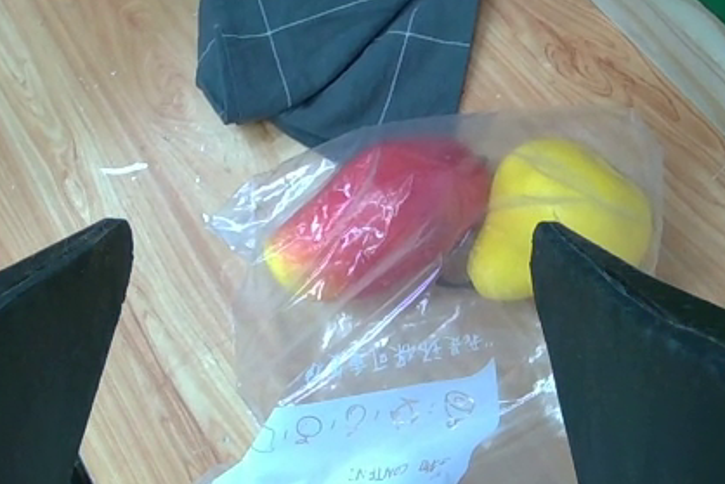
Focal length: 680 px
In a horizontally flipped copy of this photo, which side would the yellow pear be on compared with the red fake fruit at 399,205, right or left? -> Left.
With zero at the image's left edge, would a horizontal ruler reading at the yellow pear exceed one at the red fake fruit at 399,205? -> Yes.
